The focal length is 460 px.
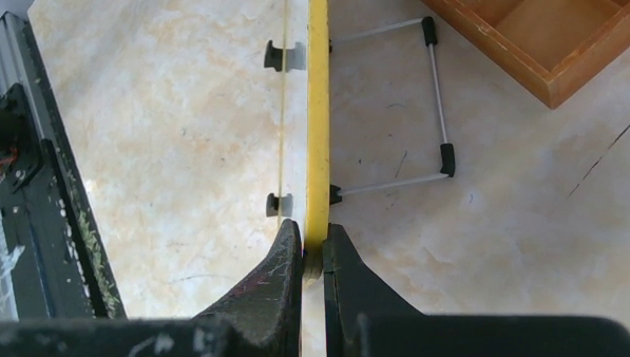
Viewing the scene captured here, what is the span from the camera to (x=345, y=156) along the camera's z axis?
1.361 feet

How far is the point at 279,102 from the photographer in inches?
18.63

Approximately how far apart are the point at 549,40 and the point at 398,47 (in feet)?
0.422

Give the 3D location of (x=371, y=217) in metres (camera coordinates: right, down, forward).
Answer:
(0.049, 0.033, 0.386)

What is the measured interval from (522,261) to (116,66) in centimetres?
57.5

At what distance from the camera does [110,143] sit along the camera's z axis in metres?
0.603

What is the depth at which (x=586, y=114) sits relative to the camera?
0.321m

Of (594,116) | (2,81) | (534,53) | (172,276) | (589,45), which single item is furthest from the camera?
(2,81)

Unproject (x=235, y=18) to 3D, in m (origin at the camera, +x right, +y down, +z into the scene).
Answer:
(-0.093, -0.189, 0.540)

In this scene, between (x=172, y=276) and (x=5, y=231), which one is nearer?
(x=172, y=276)

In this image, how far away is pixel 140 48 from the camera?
623 millimetres

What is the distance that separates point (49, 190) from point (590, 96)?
2.130 ft

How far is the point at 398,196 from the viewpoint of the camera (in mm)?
379

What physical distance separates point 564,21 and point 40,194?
0.660 m

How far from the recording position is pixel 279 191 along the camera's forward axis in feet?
1.446

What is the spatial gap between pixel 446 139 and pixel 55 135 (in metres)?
0.578

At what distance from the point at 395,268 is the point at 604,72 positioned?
214 millimetres

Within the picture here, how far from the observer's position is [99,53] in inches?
26.54

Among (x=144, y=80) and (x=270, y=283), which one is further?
(x=144, y=80)

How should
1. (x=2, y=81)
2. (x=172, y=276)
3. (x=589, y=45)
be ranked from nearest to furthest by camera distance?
(x=589, y=45) < (x=172, y=276) < (x=2, y=81)

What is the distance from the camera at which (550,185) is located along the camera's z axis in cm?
32.2

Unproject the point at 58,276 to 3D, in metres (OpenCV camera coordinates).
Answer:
(-0.315, 0.120, 0.572)

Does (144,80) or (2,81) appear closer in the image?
(144,80)
